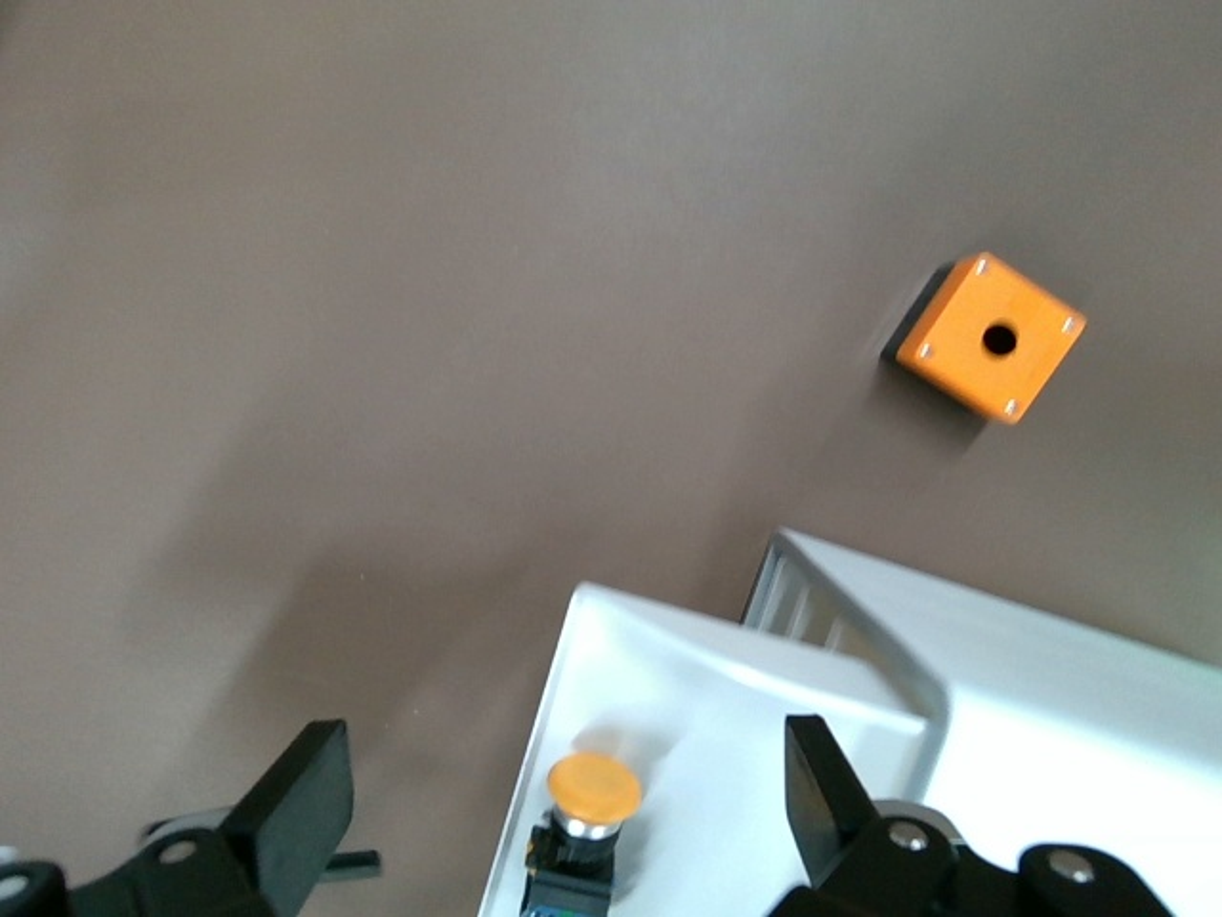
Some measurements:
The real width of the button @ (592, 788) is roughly 3 centimetres.
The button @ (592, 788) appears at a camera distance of 30 centimetres.
